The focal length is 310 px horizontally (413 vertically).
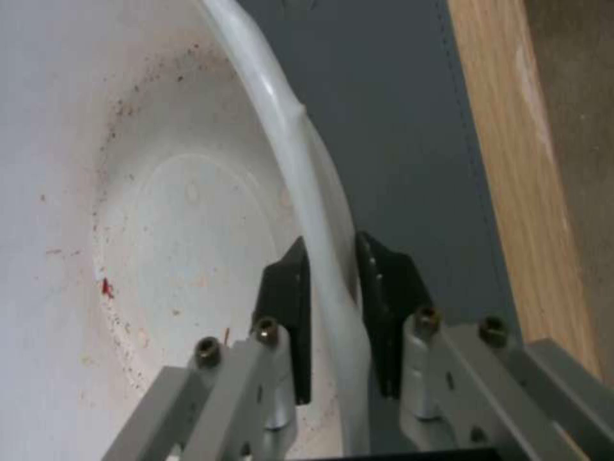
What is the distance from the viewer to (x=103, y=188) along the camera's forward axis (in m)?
0.181

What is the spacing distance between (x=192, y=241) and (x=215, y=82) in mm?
66

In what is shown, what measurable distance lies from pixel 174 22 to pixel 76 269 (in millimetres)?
120

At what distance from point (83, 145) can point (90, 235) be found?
0.040 m

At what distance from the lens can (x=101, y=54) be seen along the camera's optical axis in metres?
0.158

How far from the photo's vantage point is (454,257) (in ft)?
0.506

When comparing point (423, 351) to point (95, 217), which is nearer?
point (423, 351)

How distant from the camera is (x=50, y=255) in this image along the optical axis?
0.176m

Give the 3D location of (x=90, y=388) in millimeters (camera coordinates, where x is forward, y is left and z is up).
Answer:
(181, 126, -68)

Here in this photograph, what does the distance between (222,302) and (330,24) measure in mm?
122

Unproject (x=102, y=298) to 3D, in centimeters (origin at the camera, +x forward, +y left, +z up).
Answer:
(18.8, 12.3, -3.0)

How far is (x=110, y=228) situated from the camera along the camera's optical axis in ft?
0.607

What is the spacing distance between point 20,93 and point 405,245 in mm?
203

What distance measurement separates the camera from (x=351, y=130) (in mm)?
157

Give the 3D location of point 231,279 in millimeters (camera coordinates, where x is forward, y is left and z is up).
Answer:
(174, 42, -20)

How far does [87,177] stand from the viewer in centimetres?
17.8

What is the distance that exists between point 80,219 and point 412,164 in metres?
0.186

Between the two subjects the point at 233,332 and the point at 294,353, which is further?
the point at 233,332

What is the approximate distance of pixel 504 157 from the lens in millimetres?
142

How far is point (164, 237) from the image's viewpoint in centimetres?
18.0
